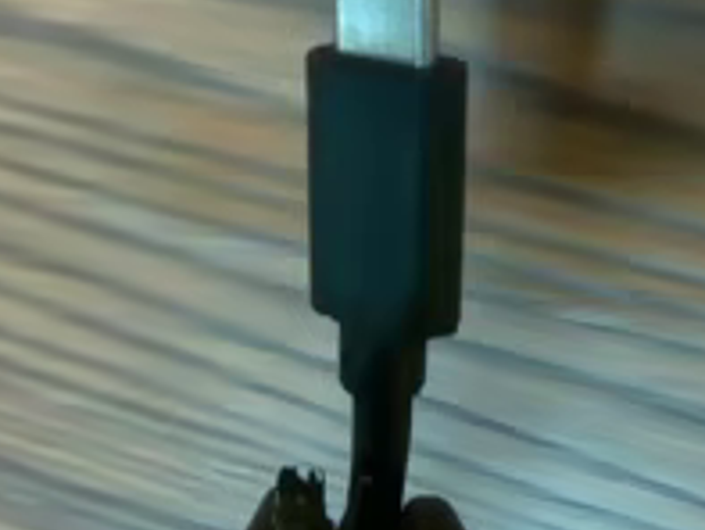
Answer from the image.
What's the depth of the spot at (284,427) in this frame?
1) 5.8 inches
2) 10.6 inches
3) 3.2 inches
1)
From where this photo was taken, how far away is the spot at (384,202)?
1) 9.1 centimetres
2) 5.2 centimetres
1)
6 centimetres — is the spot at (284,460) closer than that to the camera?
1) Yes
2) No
2)
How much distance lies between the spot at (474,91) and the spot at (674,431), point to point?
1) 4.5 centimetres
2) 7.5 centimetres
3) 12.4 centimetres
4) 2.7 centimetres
1)
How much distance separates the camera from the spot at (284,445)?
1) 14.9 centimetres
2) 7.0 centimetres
1)
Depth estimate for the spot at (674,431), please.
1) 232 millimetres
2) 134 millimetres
2)
